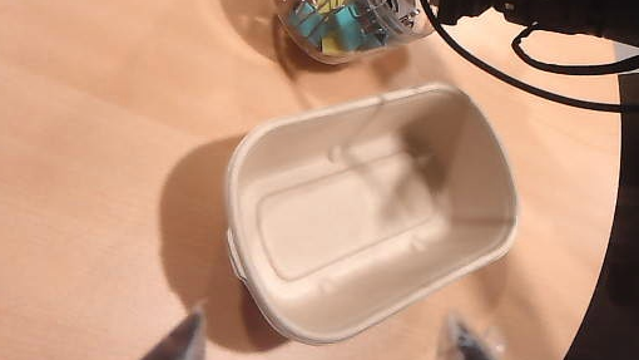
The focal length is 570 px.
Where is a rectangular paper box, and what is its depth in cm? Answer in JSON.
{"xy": [345, 225], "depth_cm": 34.8}
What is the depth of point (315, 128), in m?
0.316
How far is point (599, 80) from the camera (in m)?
0.539
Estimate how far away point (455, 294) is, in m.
0.376
